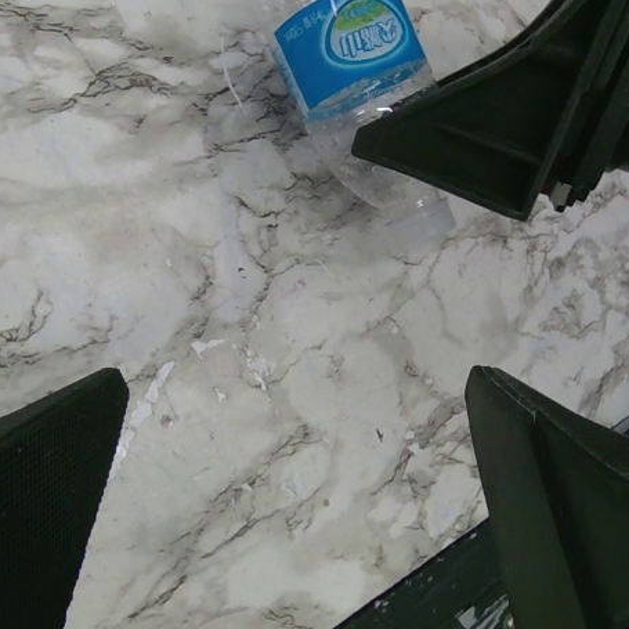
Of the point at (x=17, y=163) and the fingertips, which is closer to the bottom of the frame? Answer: the fingertips
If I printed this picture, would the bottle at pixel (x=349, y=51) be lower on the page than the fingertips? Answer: no
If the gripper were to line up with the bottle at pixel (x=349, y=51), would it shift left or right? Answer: right
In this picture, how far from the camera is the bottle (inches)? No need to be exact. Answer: 10
